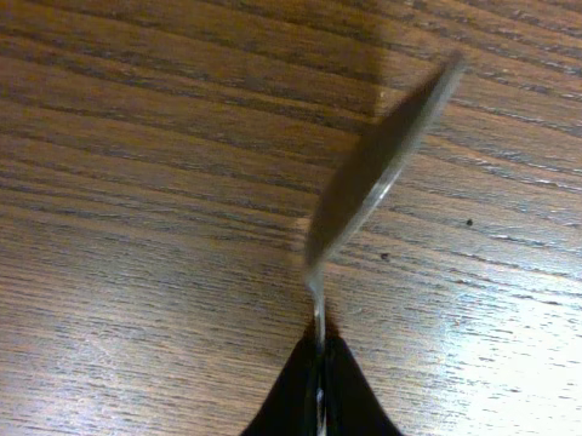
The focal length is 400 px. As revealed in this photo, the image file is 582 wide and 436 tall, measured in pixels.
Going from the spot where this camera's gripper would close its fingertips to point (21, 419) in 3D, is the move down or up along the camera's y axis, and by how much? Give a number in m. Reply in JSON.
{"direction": "down", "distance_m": 0.021}

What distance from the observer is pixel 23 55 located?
0.077 m

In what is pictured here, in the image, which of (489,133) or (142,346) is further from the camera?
(142,346)

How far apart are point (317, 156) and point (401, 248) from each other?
28 millimetres

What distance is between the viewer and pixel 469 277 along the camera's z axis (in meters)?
0.086

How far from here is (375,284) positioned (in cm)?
8.9

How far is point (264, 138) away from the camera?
0.079 meters

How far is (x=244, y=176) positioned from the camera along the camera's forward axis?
3.24 inches

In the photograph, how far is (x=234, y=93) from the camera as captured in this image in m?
0.076

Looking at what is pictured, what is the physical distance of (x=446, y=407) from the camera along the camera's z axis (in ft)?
0.330

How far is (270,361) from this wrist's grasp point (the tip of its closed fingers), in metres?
0.013

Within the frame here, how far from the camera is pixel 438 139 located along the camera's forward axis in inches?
2.98

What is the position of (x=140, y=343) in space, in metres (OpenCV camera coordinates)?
(-0.037, 0.031, 0.100)

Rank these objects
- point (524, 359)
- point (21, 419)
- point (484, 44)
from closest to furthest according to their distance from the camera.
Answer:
point (484, 44) < point (524, 359) < point (21, 419)

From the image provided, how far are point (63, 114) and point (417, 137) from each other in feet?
0.229

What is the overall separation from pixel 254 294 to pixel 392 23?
0.209 ft

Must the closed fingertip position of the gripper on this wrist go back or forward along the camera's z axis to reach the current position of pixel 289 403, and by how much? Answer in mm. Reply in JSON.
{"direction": "back", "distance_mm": 32}

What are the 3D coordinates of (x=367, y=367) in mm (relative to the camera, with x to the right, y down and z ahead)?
(20, 38, 98)

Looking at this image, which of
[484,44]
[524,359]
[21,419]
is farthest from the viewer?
[21,419]

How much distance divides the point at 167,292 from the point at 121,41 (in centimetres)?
5.3

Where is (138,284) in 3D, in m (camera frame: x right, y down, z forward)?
(-0.035, 0.015, 0.094)

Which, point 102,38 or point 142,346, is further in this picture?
point 142,346

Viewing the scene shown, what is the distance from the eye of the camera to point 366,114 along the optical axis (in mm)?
75

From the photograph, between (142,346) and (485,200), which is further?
(142,346)

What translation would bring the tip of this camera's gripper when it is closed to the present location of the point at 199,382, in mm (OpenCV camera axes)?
(-31, 8, 9)

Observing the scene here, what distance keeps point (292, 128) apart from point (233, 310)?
0.148ft

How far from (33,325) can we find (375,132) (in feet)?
0.306
